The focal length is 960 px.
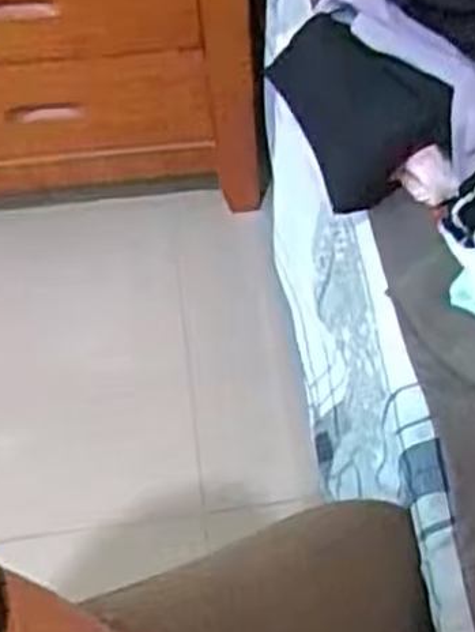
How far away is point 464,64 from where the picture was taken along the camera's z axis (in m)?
0.59

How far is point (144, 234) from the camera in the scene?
52.05 inches

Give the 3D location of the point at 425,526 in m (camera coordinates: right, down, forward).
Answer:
(0.114, 0.127, 0.564)

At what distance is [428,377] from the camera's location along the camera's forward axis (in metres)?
0.60

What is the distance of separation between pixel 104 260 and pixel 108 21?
0.40 meters

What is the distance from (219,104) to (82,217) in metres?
0.29

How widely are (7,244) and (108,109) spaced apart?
305mm

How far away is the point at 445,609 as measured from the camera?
54.0cm

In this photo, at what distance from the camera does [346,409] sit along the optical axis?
2.593 feet

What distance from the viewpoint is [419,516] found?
568 mm

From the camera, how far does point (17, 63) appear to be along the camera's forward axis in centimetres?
107.2

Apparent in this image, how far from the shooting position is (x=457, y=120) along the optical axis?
1.959ft

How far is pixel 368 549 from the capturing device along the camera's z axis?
0.62m

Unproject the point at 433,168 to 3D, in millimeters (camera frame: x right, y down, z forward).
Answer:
(131, -98, 640)

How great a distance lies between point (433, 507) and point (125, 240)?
2.760 ft

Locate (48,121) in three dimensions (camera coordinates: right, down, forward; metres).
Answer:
(-0.214, -0.219, 1.143)
